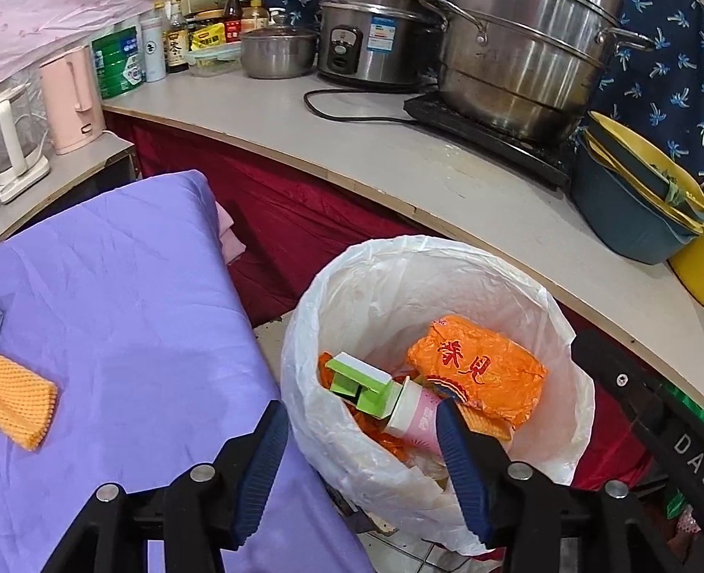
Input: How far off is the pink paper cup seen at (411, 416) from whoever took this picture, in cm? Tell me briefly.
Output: Around 28 cm.
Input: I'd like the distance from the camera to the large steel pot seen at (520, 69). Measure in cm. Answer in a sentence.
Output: The large steel pot seen at (520, 69) sits about 36 cm away.
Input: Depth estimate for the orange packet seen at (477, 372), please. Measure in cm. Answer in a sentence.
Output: It's about 30 cm away.
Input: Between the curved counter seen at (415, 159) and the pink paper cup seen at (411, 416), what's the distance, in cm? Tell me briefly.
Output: Close to 32 cm.
